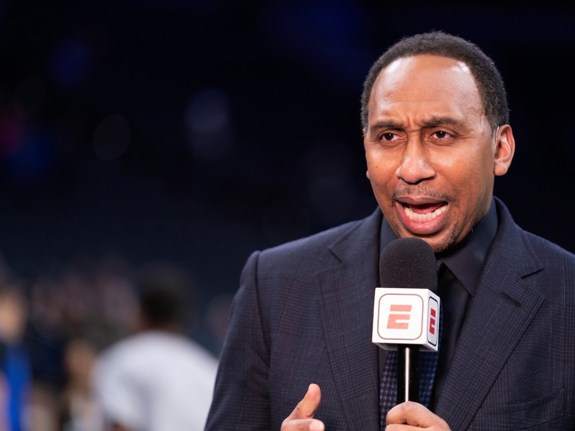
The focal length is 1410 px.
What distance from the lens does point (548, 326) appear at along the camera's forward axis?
3.52 m

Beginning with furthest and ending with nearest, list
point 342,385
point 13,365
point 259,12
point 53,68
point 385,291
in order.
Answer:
point 53,68
point 259,12
point 13,365
point 342,385
point 385,291

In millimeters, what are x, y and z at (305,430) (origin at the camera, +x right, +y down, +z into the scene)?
(37, 438, 2873)

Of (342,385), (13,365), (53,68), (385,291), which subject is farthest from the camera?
(53,68)

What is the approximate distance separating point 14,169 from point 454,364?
800 inches

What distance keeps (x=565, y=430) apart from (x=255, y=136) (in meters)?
20.3

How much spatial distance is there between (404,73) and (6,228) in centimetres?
2039

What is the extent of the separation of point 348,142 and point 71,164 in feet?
18.4

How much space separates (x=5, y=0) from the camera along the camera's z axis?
17904 millimetres

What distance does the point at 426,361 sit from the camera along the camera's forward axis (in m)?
3.44

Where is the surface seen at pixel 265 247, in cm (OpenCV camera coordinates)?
(-40, 59, 2613)

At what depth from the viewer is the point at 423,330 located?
2723mm

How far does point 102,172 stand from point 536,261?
21433 millimetres

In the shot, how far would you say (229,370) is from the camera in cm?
388

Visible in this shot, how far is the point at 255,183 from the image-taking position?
2457cm

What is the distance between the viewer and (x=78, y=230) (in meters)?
24.1

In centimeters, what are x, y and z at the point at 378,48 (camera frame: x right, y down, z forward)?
(104, -192, 1624)

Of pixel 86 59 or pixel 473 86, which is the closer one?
pixel 473 86

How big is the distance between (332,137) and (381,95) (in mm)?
17562

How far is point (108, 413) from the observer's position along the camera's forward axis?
6.72 metres

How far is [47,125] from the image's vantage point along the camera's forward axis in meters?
23.2

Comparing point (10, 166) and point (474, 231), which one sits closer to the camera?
point (474, 231)

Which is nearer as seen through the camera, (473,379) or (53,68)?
(473,379)
